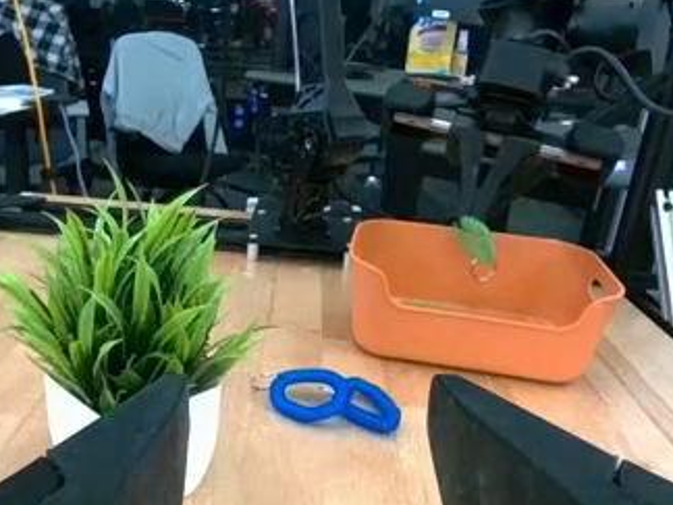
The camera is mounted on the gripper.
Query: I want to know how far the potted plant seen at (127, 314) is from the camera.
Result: 290mm
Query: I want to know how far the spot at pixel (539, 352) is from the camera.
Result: 518mm
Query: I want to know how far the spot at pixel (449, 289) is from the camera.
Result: 652mm
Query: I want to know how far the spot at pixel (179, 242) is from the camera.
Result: 326mm
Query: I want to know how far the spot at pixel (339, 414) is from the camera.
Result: 453mm
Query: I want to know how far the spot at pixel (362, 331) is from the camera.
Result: 541mm
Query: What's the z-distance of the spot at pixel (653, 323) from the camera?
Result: 693mm
